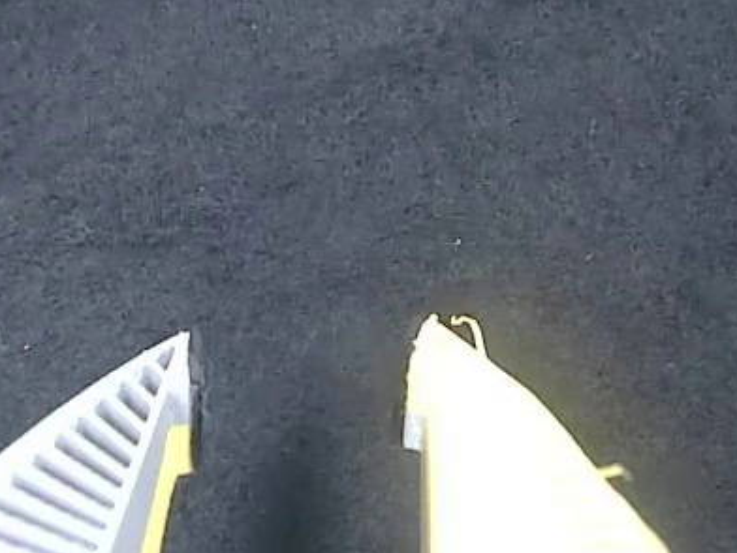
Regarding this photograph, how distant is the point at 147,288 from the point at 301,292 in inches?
1.18

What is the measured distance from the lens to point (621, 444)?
17.7 centimetres

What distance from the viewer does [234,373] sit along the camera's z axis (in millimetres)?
166

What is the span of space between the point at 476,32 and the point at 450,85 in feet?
0.041

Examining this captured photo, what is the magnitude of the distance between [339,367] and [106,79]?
0.073 meters

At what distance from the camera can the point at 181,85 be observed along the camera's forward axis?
165 millimetres

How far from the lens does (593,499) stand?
0.099 meters

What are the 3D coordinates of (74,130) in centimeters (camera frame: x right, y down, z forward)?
(-5.8, -2.8, 16.2)

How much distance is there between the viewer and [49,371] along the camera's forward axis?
0.160m

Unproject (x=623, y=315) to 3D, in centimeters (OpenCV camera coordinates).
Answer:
(5.0, 0.7, 17.7)

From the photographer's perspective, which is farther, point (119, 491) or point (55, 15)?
point (55, 15)

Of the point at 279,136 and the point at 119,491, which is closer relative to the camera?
the point at 119,491

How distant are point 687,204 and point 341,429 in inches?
3.29

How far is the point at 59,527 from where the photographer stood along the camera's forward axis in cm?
8.6

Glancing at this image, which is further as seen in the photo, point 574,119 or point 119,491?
point 574,119

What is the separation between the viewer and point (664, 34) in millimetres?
180

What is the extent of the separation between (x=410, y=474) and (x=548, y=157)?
6.9 cm

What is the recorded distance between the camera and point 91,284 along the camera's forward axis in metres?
0.162

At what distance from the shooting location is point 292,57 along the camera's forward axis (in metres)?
0.169

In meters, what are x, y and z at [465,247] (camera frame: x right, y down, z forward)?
(0.019, -0.006, 0.173)

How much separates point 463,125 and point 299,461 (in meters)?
0.074
